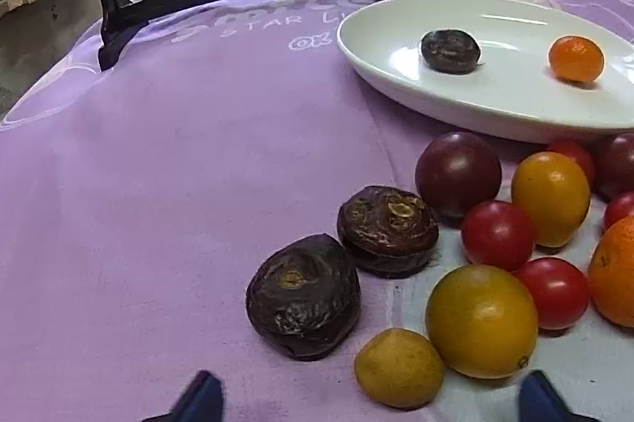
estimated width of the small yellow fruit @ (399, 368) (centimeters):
3
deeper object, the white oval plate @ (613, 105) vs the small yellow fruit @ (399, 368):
white oval plate
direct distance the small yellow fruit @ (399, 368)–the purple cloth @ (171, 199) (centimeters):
16
